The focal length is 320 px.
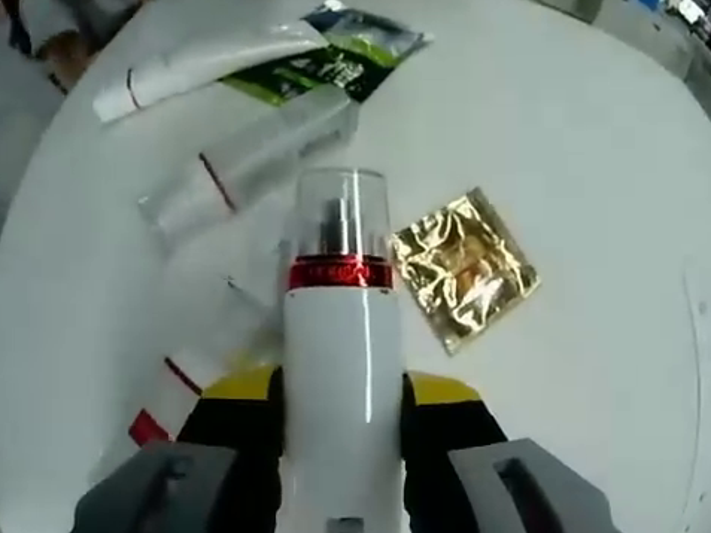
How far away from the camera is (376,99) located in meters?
0.188

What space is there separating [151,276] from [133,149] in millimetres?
101

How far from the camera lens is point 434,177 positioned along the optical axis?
0.549 feet

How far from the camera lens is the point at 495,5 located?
27.9 centimetres

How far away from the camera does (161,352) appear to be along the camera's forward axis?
12.6 centimetres

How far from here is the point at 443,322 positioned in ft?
0.457

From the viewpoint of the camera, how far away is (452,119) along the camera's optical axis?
18.5 centimetres

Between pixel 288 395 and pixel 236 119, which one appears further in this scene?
pixel 236 119

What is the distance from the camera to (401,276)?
14.6 cm

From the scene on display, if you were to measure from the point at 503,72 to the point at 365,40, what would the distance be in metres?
0.122

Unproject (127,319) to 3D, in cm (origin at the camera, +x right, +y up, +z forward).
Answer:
(-11.6, -3.0, 13.0)

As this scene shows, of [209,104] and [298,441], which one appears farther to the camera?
[209,104]

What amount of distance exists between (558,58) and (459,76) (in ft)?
0.561

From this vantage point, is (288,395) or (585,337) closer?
(288,395)

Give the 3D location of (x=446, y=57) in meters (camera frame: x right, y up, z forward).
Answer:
(0.079, 0.172, 0.214)

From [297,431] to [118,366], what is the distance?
106 mm

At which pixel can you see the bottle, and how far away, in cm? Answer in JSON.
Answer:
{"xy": [340, 366], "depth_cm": 9.1}

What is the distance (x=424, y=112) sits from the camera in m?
0.186
